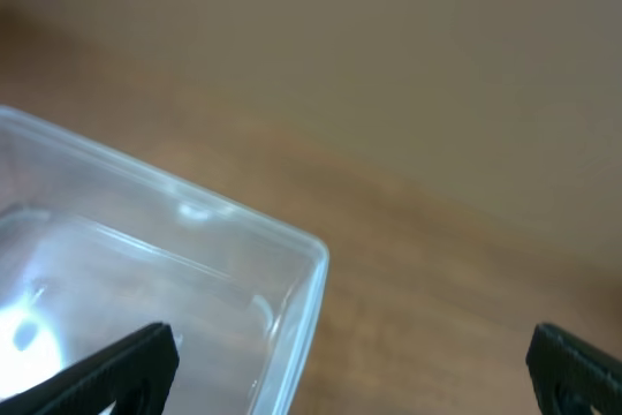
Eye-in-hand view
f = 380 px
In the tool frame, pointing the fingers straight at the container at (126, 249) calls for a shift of 23cm left and 13cm down.
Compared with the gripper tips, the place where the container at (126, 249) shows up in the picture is higher.
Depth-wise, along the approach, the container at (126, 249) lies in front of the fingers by 25cm.
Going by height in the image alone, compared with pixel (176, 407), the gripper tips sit higher.
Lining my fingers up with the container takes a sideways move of 23cm left.
